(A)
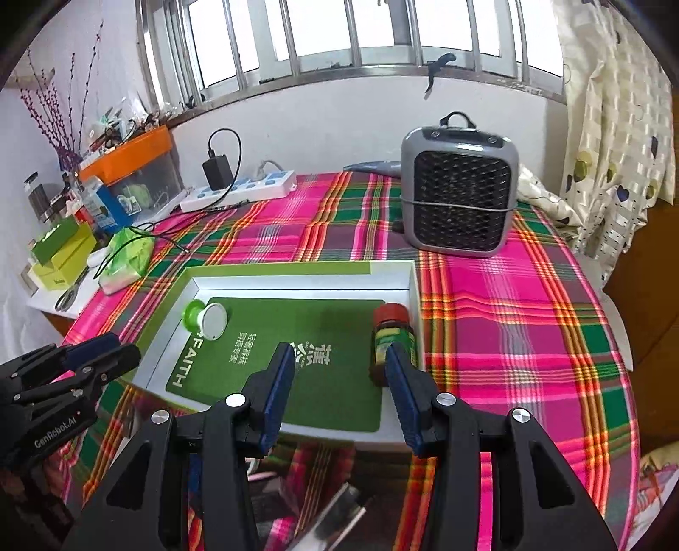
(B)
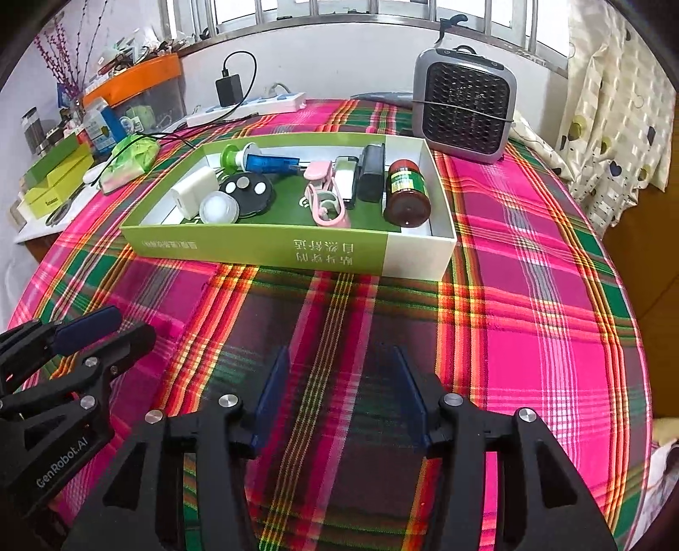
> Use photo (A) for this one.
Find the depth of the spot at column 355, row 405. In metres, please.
around 0.164 metres
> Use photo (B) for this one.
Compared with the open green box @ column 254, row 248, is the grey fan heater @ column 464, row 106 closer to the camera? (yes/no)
no
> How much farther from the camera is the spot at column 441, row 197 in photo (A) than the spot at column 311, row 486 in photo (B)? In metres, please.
0.128 metres
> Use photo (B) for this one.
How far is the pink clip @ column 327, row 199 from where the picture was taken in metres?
around 0.176 metres
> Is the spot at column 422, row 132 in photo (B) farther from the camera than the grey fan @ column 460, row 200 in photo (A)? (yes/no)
yes
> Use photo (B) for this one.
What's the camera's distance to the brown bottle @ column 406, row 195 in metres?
around 0.158 metres
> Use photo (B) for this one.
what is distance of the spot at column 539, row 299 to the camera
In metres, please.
around 0.138 metres
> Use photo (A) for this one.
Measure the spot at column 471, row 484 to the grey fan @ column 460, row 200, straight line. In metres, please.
around 0.224 metres
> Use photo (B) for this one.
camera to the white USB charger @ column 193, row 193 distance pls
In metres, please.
around 0.183 metres
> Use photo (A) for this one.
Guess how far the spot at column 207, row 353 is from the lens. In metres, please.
around 0.209 metres
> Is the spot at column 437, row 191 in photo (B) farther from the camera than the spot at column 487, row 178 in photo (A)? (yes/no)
no
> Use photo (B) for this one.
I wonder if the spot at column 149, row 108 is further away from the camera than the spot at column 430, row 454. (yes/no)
yes
